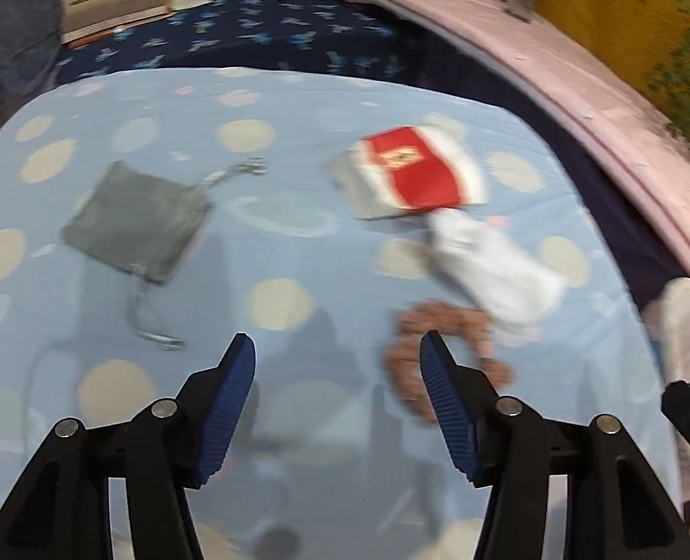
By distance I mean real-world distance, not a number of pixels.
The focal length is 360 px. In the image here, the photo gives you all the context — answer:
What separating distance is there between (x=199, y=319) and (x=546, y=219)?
0.955ft

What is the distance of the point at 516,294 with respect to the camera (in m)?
0.201

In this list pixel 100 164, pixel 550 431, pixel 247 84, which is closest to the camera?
pixel 550 431

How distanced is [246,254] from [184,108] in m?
0.184

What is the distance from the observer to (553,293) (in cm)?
19.7

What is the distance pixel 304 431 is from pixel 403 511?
6.6 centimetres

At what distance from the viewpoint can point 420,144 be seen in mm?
250

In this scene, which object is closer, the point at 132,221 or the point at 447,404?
the point at 447,404

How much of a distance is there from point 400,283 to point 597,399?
16.9cm

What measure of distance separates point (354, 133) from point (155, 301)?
0.218 metres

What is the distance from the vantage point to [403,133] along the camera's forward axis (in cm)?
25.4

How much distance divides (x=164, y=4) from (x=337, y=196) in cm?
59.1

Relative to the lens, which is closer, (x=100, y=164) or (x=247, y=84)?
(x=100, y=164)

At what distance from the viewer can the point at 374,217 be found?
0.240 m

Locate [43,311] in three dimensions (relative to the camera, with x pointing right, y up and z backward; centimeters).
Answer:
(-18.8, -2.6, -16.4)

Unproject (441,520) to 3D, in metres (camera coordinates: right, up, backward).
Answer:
(0.050, -0.125, -0.149)

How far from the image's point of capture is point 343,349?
7.59 inches

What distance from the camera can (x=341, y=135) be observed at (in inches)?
11.51

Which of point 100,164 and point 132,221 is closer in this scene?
point 132,221

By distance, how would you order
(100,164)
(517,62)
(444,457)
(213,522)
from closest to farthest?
(213,522), (444,457), (100,164), (517,62)

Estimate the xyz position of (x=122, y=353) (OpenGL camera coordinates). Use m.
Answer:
(-0.121, -0.043, -0.165)

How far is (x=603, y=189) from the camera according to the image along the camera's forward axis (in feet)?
1.564

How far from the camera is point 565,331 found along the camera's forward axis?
222 mm
